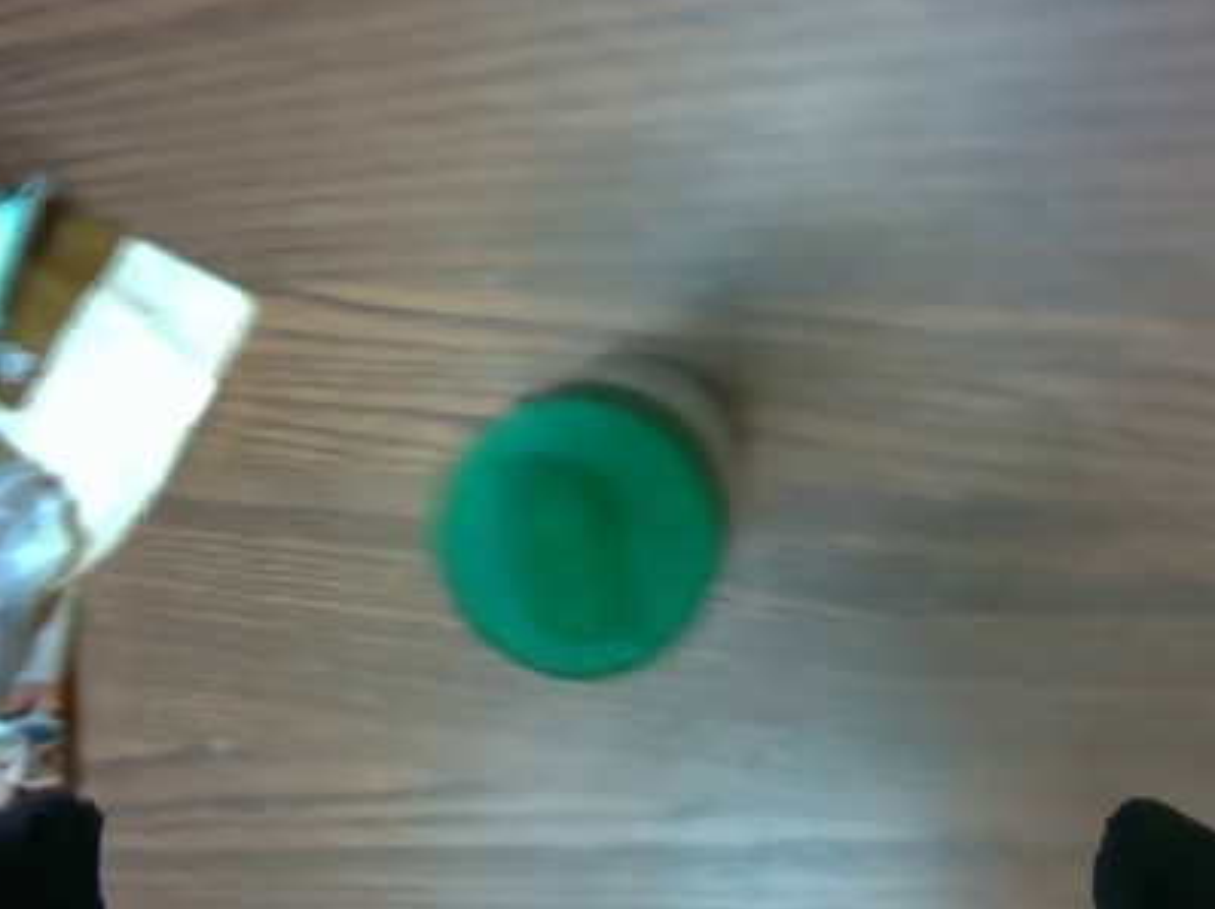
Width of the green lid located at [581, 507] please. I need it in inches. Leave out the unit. 2.6
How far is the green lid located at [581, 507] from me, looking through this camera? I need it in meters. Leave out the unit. 0.216
